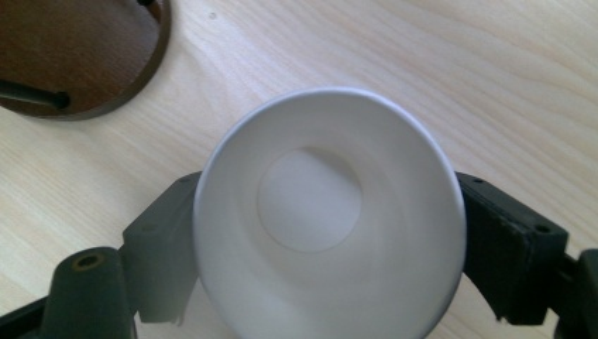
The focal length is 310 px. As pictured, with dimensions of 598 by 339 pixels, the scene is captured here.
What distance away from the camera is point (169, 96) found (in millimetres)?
157

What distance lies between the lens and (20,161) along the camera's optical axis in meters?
0.16

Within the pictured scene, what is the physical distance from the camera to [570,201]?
0.521ft

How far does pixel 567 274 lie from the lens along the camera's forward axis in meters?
0.06

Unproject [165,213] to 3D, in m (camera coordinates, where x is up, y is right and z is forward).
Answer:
(-0.010, -0.030, 0.070)

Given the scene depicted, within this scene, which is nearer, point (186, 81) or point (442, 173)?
point (442, 173)

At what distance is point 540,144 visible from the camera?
0.16 m

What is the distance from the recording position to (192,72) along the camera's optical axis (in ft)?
0.52

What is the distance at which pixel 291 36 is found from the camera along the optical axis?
0.517ft

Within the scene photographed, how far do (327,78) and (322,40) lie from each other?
2.0 cm

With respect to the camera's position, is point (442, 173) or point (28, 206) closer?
point (442, 173)

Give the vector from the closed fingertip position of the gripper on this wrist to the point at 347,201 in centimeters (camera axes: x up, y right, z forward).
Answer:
(-1.0, 1.6, 4.5)

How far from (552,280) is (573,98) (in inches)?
5.68

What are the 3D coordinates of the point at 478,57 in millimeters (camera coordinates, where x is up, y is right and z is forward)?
(58, 94, 158)

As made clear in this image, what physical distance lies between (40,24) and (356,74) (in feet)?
0.51

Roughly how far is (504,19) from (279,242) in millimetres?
164

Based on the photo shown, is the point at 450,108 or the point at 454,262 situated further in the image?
the point at 450,108

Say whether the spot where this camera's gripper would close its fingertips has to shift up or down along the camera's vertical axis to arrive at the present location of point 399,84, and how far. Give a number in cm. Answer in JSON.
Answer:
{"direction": "up", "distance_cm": 5.0}

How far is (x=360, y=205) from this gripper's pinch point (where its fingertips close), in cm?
5.2

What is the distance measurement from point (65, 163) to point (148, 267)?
0.13 m

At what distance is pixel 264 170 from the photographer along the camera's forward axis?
15.3 centimetres

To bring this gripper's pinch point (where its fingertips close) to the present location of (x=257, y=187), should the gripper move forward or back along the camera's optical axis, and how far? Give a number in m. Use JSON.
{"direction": "forward", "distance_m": 0.040}

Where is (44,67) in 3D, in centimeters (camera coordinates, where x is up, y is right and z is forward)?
(4.9, -12.2, 14.6)

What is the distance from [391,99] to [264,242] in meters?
0.10

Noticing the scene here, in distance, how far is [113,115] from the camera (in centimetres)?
15.7
